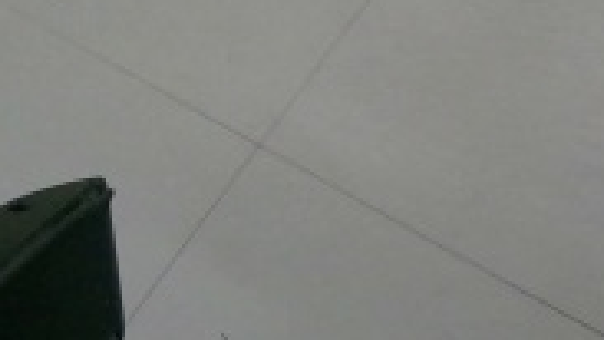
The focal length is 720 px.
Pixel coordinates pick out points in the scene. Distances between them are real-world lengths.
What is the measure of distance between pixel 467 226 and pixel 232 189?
0.06m

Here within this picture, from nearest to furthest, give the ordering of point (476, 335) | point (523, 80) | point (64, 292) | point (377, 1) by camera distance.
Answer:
point (64, 292)
point (476, 335)
point (523, 80)
point (377, 1)

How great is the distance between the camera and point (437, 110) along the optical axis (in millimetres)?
193

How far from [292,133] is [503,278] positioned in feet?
0.23

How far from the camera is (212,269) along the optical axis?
0.619 feet

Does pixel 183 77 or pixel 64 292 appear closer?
pixel 64 292

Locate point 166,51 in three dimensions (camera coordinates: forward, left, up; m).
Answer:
(0.221, 0.039, 0.035)

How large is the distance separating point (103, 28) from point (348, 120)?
0.08 m

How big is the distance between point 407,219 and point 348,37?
0.194 feet

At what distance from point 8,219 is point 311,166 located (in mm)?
114

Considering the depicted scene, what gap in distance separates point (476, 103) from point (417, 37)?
2.8 centimetres

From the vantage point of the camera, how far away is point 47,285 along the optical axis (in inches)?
3.23

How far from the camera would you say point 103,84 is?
22.0 centimetres

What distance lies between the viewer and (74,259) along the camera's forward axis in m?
0.09

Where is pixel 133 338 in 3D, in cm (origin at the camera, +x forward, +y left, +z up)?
(18.6, 4.1, -4.2)

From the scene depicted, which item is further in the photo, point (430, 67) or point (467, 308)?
point (430, 67)

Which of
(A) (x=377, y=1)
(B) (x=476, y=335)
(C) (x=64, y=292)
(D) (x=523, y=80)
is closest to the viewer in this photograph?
(C) (x=64, y=292)

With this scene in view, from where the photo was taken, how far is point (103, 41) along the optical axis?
8.94 inches

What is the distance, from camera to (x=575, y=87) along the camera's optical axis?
187 millimetres

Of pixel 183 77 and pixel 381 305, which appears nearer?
pixel 381 305

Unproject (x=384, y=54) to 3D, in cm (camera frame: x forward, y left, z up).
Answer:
(20.4, -2.4, 3.3)

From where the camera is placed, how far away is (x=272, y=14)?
21.8 centimetres

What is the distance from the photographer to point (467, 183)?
7.19 inches
